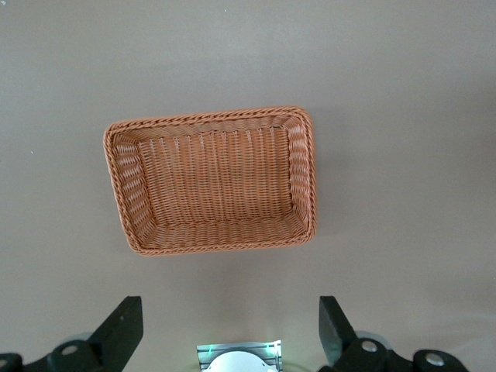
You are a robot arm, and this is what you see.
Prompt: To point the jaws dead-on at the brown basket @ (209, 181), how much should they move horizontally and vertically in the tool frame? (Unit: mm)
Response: 67 millimetres left / 41 millimetres up

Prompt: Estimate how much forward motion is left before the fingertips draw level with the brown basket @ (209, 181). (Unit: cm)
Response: 40.7 centimetres

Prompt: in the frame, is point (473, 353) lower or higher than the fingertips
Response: lower

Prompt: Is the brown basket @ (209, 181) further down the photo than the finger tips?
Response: no

